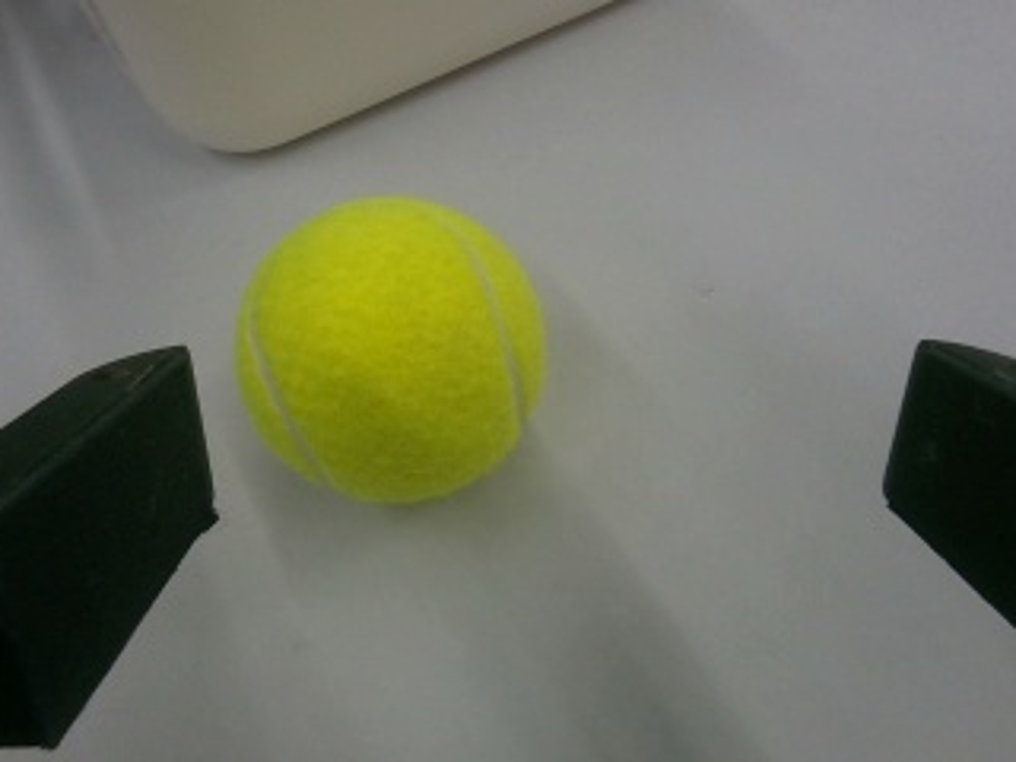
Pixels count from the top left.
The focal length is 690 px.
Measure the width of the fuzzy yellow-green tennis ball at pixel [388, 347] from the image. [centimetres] roughly 6.4 centimetres
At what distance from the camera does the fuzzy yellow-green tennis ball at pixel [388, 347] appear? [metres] 0.126 metres.
